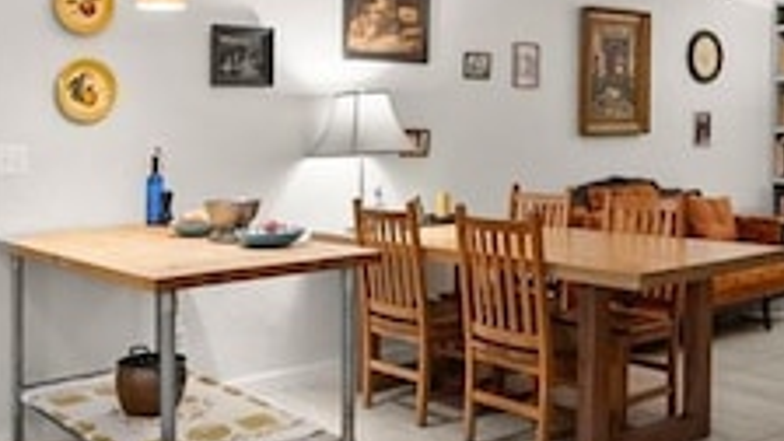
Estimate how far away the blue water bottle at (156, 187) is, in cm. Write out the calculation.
Opposite edges: (158, 148), (157, 226)
Actual span ≈ 31.9 cm
Span in the image = √((158 - 157)² + (226 - 148)²) = 78 px
Focal length ≈ 980 px
Distance = focal length · actual span / span in the image = 980 · 31.9 / 78 = 400.8 cm
